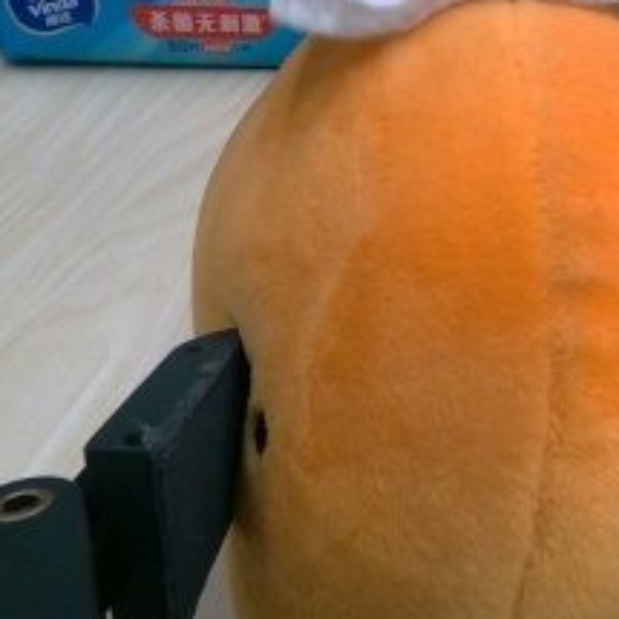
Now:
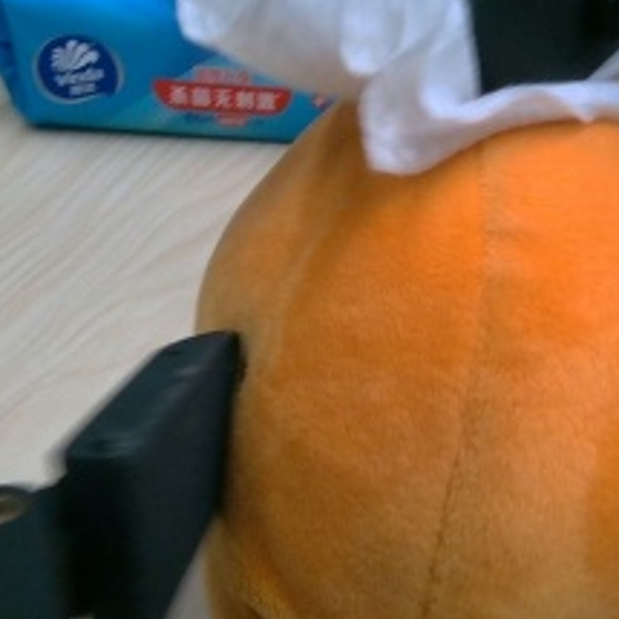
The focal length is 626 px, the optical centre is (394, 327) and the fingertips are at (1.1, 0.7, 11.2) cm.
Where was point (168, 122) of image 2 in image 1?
[150, 51]
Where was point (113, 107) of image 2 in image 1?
[92, 38]
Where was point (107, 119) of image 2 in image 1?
[87, 51]
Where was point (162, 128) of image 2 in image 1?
[145, 58]
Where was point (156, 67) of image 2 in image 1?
out of view
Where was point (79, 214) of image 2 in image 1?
[63, 152]
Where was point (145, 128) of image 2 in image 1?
[127, 59]
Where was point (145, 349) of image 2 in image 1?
[137, 286]
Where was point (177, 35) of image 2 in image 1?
out of view
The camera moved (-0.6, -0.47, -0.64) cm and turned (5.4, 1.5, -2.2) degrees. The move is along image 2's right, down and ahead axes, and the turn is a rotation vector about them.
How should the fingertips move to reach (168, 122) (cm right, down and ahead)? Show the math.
Same point in image 1: (150, 51)
Lens distortion: small
With the camera's turn undone = (150, 51) rotated by (-5.4, -1.5, 2.2) degrees = (150, 107)
Disparity in x = 150 - 168 = -18 px
Pixels from centre = 150 - 394 = -244 px
Depth = (focal length * move right - pixels from centre * move ahead) / disparity = (626 * (-0.6) - (-244) * (-0.64)) / (-18) = (-375.6 - 156.16) / (-18) = -531.76 / (-18) = 29.5 cm
Right of the camera ≈ -10.8 cm
Down from the camera ≈ -9.8 cm
From the fingertips = (right, down, depth) - fingertips = (-10.8, -9.8, 29.5) - (1.1, 0.7, 11.2) = (-11.9, -10.5, 18.3) cm
Would the fingertips close on that exact spot? no
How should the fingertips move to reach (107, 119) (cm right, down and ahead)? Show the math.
Same point in image 1: (87, 51)
Lens distortion: small, but the point shifts too little to triangulate reliably
Estimated depth ≈ 28.5 cm
Right of the camera ≈ -13.2 cm
Down from the camera ≈ -9.6 cm
From the fingertips = (right, down, depth) - fingertips = (-13.2, -9.6, 28.5) - (1.1, 0.7, 11.2) = (-14.3, -10.3, 17.3) cm
Would the fingertips close on that exact spot? no
